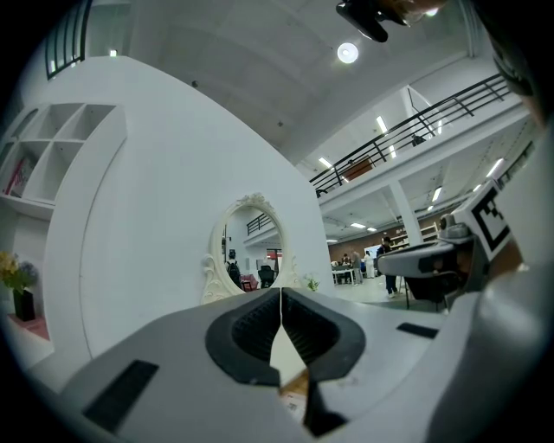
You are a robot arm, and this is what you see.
Question: Find the distance between the spot at column 327, row 142 and the camera.
A: 14.9 feet B: 56.0 feet C: 28.9 feet
Answer: A

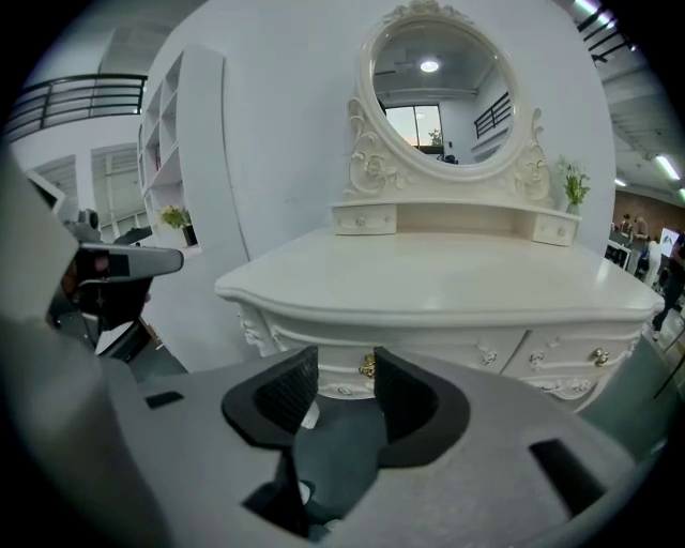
Question: Find the distance between the spot at column 336, row 395 and the camera.
A: 1.6 feet B: 0.8 feet
Answer: B

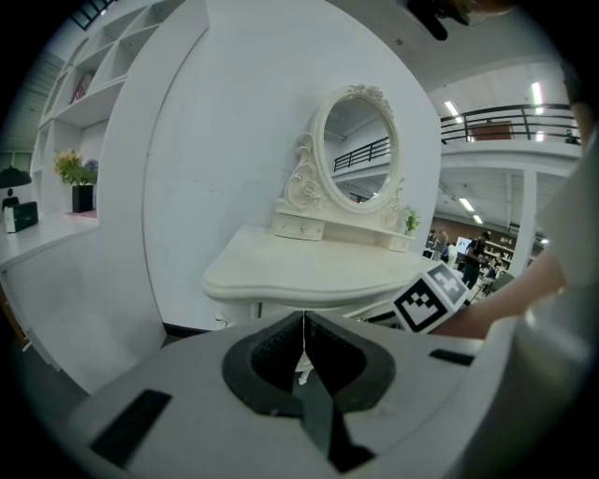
Question: Find the distance between the spot at column 285, row 209 and the camera.
A: 4.0 feet B: 1.9 feet
Answer: B

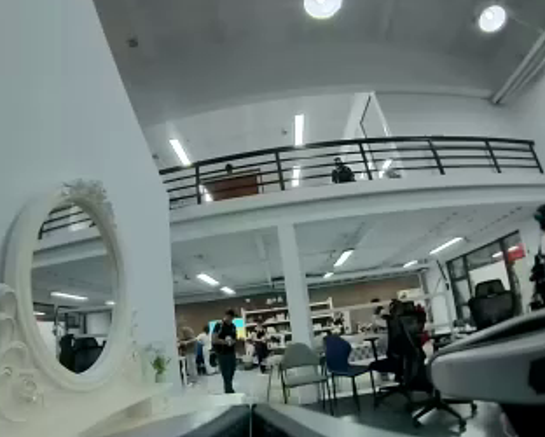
Question: Find the distance between the spot at column 62, row 334 and the camera.
A: 3.4 feet B: 1.9 feet
Answer: B

